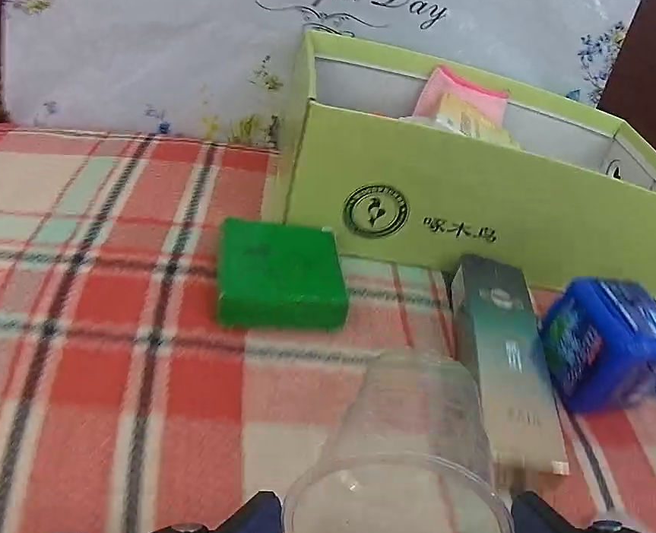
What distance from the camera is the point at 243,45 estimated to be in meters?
0.392

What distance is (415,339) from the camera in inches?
10.86

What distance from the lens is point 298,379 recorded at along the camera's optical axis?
24.0 cm

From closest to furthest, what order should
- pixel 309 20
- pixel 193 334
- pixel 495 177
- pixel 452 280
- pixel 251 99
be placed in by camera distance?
pixel 193 334
pixel 495 177
pixel 452 280
pixel 309 20
pixel 251 99

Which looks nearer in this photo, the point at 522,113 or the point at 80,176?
the point at 80,176

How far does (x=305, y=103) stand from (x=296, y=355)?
126 mm

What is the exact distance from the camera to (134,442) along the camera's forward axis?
19.8 centimetres

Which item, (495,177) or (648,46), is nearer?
(495,177)

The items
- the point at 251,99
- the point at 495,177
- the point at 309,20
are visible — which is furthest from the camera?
the point at 251,99

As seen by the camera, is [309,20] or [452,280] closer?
[452,280]

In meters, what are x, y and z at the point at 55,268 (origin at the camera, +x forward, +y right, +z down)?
(0.263, -0.137, -0.004)

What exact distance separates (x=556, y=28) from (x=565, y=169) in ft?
0.593

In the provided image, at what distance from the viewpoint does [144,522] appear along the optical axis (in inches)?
6.77

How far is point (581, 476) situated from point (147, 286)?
0.735 feet

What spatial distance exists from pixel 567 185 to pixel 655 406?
13.9cm

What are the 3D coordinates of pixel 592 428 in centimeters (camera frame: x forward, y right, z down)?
(25.4, 13.3, 7.9)

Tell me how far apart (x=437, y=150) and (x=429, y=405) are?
0.157 m

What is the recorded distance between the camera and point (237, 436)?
0.210m

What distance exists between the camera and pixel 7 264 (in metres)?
0.259

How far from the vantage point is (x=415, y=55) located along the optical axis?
39.9cm

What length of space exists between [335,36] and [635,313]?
27.7cm

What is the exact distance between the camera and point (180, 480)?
0.189 metres

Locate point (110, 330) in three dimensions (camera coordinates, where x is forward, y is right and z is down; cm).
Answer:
(23.9, -9.8, 2.5)
